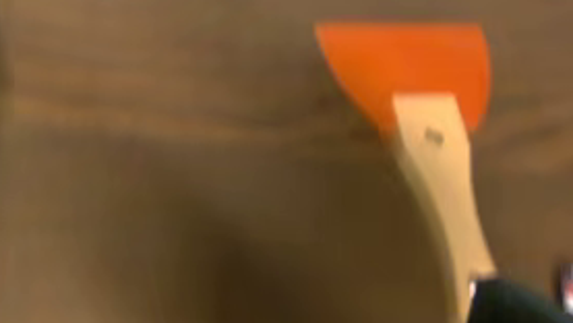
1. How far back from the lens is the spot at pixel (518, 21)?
436 mm
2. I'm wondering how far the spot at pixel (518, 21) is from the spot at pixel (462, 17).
33 mm
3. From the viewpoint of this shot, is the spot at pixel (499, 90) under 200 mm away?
no
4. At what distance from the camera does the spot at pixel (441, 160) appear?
355 mm
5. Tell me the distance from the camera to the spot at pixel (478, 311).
103 mm
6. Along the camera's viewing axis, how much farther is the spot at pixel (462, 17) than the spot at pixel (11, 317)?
140 mm
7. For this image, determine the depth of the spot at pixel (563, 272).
357 mm
